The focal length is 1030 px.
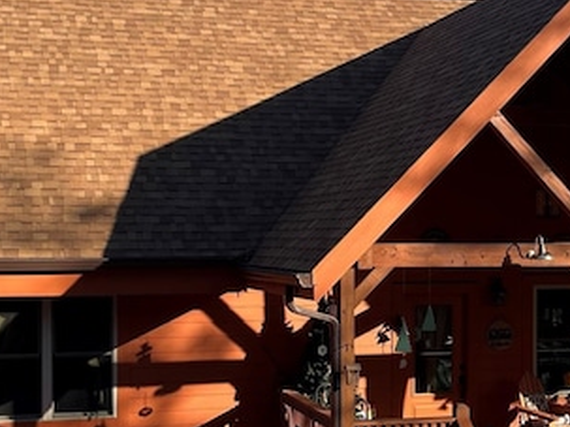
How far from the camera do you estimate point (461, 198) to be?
1415 centimetres

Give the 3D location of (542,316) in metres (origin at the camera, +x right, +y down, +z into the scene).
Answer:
(3.68, 1.48, 14.45)

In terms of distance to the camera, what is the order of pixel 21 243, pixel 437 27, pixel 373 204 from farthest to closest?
pixel 437 27
pixel 21 243
pixel 373 204

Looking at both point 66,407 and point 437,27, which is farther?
point 437,27

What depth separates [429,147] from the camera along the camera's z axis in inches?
394

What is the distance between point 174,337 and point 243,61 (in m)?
4.98

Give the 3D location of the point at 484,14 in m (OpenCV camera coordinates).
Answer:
(2.66, -2.66, 13.71)

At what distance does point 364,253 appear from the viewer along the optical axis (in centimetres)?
996

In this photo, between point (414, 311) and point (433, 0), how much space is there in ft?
22.2

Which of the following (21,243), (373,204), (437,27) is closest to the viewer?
(373,204)

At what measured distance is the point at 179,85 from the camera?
1553 cm

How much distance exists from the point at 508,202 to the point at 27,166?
653 centimetres

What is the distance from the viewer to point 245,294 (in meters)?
13.6

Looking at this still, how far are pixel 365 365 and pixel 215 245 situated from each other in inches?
107

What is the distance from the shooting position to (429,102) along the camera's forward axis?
38.6ft

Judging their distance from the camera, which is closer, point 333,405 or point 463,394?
point 333,405

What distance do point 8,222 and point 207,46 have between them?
199 inches

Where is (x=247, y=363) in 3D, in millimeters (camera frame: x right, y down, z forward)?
(-493, 1978, 13501)

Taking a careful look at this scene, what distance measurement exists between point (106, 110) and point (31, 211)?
2.35m

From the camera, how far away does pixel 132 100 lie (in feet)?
49.4

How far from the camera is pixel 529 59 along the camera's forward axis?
10232mm

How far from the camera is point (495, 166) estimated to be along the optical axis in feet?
46.8
